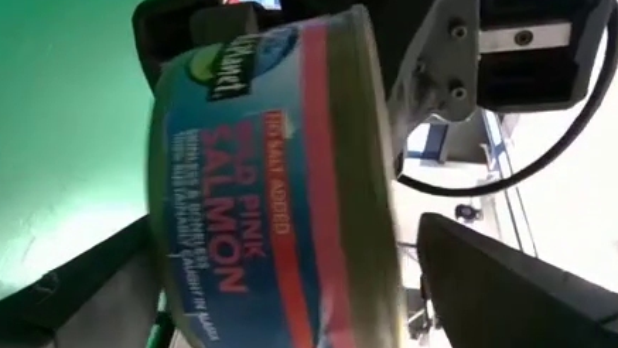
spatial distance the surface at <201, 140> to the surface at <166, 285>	1.2 inches
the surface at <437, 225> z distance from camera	4.1 inches
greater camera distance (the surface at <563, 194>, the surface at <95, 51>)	The surface at <563, 194>
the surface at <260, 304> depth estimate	3.5 inches
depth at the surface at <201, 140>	3.4 inches
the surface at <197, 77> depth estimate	3.7 inches
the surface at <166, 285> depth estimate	3.6 inches
